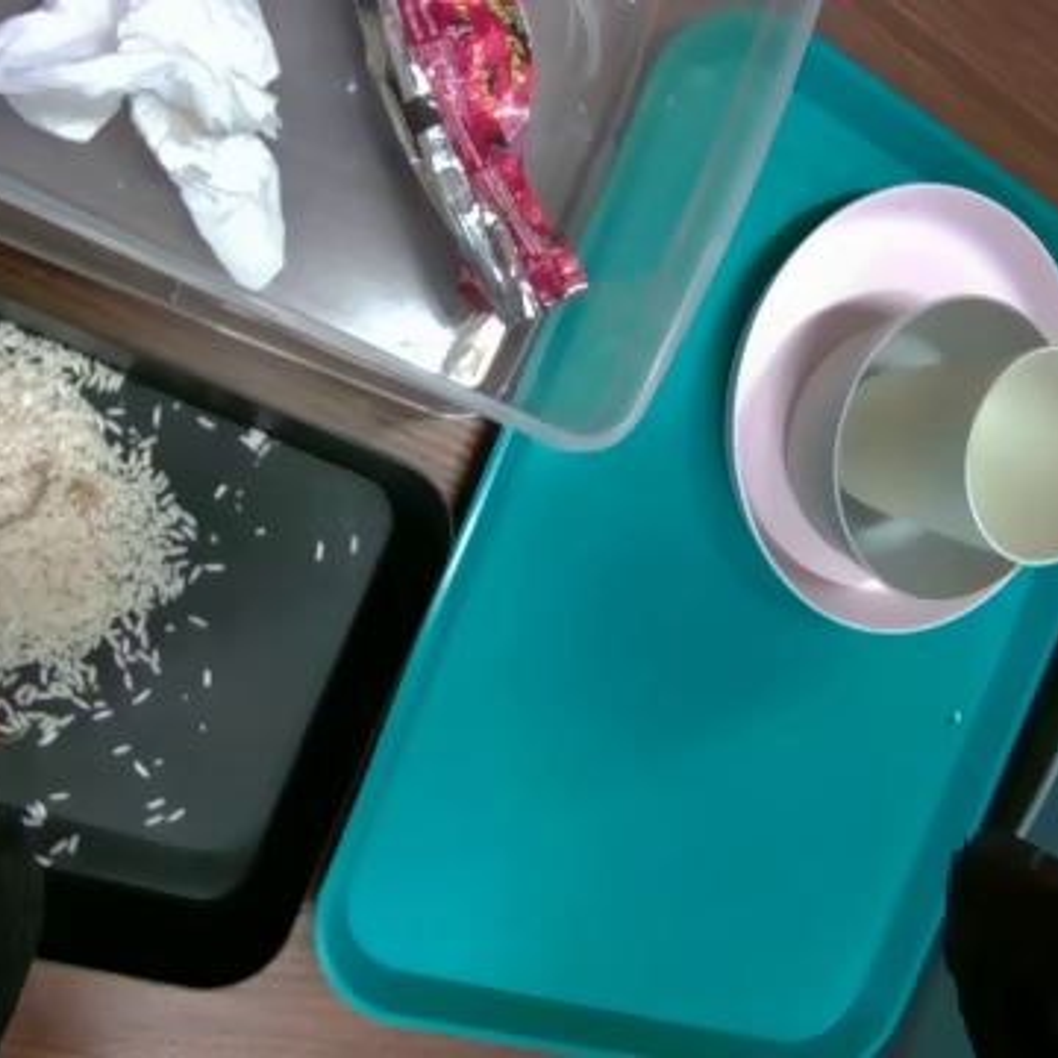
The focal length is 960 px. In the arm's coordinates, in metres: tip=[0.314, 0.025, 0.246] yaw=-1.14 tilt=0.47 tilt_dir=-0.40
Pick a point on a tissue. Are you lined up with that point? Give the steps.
Tissue: at (177, 57)
Spot straight below the gripper: (238, 529)
Offset right in the picture ≈ -0.017 m
Offset up in the picture ≈ 0.135 m
Picture right, in the arm's axes = (cos(yaw), sin(yaw)) = (cos(-1.14), sin(-1.14)) = (0.418, -0.909)
Picture up, in the arm's axes = (-sin(yaw), cos(yaw)) = (0.909, 0.418)
Move = offset right · picture right + offset up · picture up = -0.017 · (0.418, -0.909) + 0.135 · (0.909, 0.418) = (0.116, 0.072) m
Goal = tip + move = (0.314, 0.025) + (0.116, 0.072) = (0.430, 0.097) m
Distance to move = √(0.116² + 0.072²) = 0.137 m
Lined up (within 0.02 m)? 0.137 ≥ 0.02, so no
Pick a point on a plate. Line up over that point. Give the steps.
Plate: at (921, 245)
Spot straight below the gripper: (238, 529)
Offset right in the picture ≈ 0.280 m
Offset up in the picture ≈ 0.110 m
Picture right, in the arm's axes = (cos(yaw), sin(yaw)) = (cos(-1.14), sin(-1.14)) = (0.418, -0.909)
Picture up, in the arm's axes = (-sin(yaw), cos(yaw)) = (0.909, 0.418)
Move = offset right · picture right + offset up · picture up = 0.280 · (0.418, -0.909) + 0.110 · (0.909, 0.418) = (0.217, -0.209) m
Goal = tip + move = (0.314, 0.025) + (0.217, -0.209) = (0.531, -0.184) m
Distance to move = √(0.217² + (-0.209)²) = 0.301 m
Lined up already (within 0.02 m)? 0.301 ≥ 0.02, so no
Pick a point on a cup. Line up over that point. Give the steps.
Cup: at (985, 436)
Spot straight below the gripper: (238, 529)
Offset right in the picture ≈ 0.241 m
Offset up in the picture ≈ 0.034 m
Picture right, in the arm's axes = (cos(yaw), sin(yaw)) = (cos(-1.14), sin(-1.14)) = (0.418, -0.909)
Picture up, in the arm's axes = (-sin(yaw), cos(yaw)) = (0.909, 0.418)
Move = offset right · picture right + offset up · picture up = 0.241 · (0.418, -0.909) + 0.034 · (0.909, 0.418) = (0.132, -0.205) m
Goal = tip + move = (0.314, 0.025) + (0.132, -0.205) = (0.446, -0.180) m
Distance to move = √(0.132² + (-0.205)²) = 0.244 m
Lined up already (within 0.02 m)? 0.244 ≥ 0.02, so no
